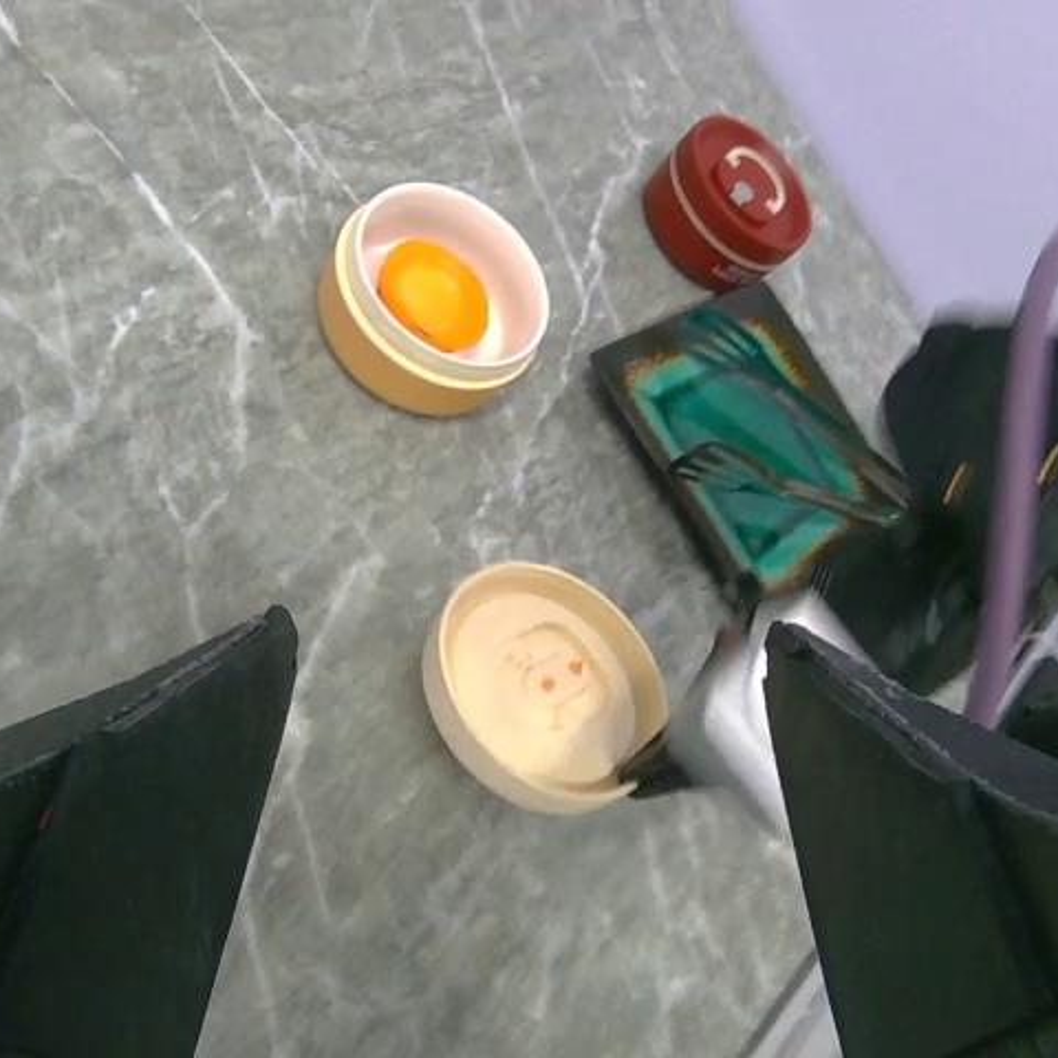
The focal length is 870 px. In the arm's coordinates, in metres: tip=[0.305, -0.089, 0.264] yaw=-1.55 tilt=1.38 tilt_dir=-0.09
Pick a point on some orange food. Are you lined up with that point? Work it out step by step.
Orange food: pixel (433, 292)
Going straight down, the gripper lands at: (224, 816)
Gap right in the image ≈ 0.047 m
Gap up in the image ≈ 0.260 m
Image right, in the arm's axes = (cos(yaw), sin(yaw)) = (cos(-1.55), sin(-1.55)) = (0.021, -1.000)
Image up, in the arm's axes = (-sin(yaw), cos(yaw)) = (1.000, 0.021)
Move = gap right × image right + gap up × image up = 0.047 × (0.021, -1.000) + 0.260 × (1.000, 0.021) = (0.261, -0.042) m
New position = tip + move = (0.305, -0.089) + (0.261, -0.042) = (0.566, -0.131) m
Length of the move = √(0.261² + (-0.042)²) = 0.264 m
Lined up (within 0.02 m)? 0.264 ≥ 0.02, so no
